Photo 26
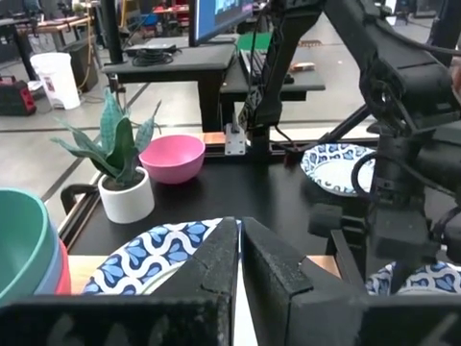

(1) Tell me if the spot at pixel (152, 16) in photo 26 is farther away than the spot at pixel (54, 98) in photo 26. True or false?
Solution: True
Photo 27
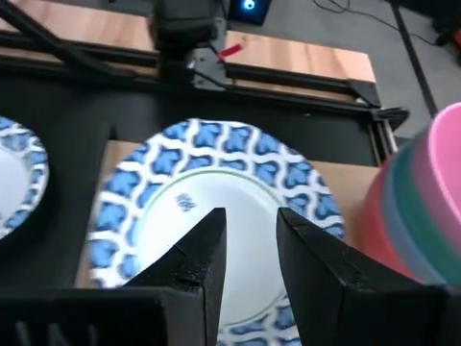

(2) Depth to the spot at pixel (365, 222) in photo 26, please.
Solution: It's about 0.38 m away.
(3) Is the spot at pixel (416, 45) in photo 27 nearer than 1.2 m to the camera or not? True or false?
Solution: False
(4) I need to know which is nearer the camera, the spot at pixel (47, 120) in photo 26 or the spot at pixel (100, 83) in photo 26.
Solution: The spot at pixel (47, 120) in photo 26.
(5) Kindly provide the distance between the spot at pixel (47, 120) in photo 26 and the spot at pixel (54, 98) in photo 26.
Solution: I get 0.41 m.
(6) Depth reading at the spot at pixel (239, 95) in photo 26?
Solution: I'd estimate 1.08 m.
